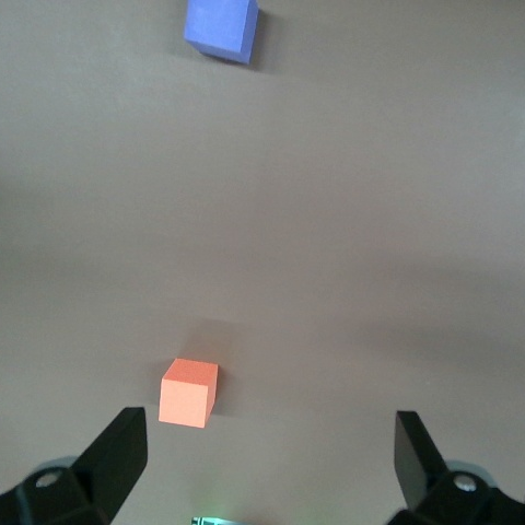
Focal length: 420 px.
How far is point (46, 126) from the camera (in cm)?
51.0
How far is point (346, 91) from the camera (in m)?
0.49
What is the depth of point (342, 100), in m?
0.49
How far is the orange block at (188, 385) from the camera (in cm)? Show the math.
Real span ≈ 8.3 cm
Edge pixels: (183, 424), (192, 361)
Span in pixels = √((192 − 183)² + (424 − 361)²) = 64 px
Depth = focal length × real span ÷ span in pixels = 420 × 8.3 ÷ 64 = 54.5 cm
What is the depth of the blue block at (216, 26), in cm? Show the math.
Real span ≈ 7.2 cm
Edge pixels: (186, 22), (254, 32)
Span in pixels = √((254 − 186)² + (32 − 22)²) = 69 px
Depth = focal length × real span ÷ span in pixels = 420 × 7.2 ÷ 69 = 43.8 cm
